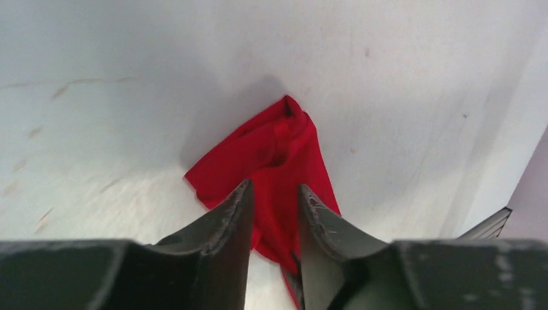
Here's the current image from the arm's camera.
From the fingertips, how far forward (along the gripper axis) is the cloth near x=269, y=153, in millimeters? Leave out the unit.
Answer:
23
